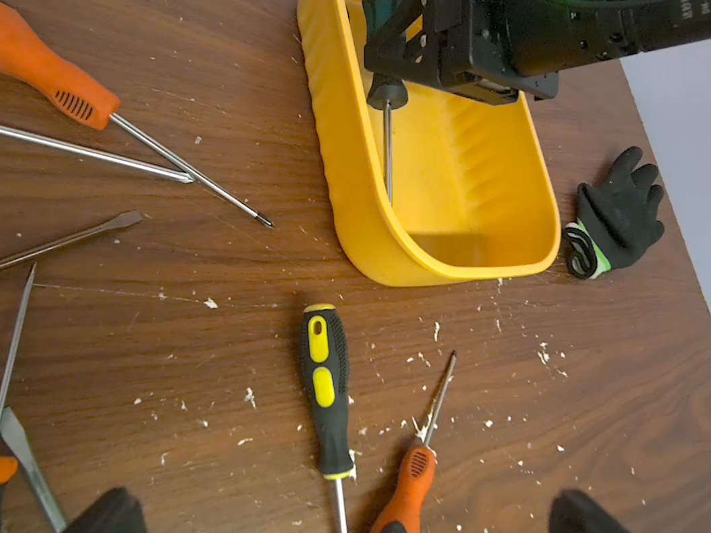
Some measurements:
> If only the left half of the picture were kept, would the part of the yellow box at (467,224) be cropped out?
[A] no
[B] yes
[B] yes
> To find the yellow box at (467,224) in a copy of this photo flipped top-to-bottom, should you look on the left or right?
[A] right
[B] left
[A] right
